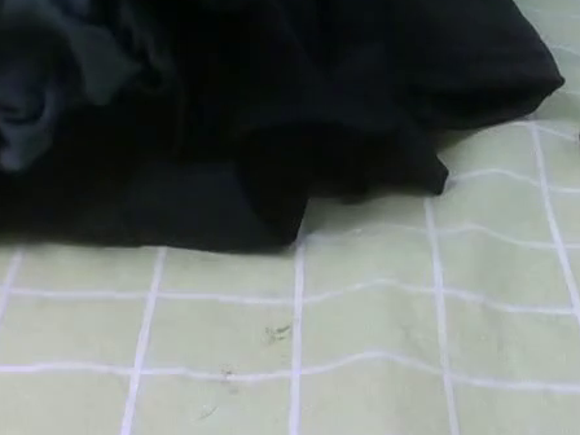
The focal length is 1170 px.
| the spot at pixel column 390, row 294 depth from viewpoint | 38 cm |
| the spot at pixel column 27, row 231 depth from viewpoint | 42 cm |
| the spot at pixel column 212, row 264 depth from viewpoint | 40 cm |
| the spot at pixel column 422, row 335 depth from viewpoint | 37 cm |
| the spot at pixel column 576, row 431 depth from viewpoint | 33 cm |
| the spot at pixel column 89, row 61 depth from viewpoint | 36 cm |
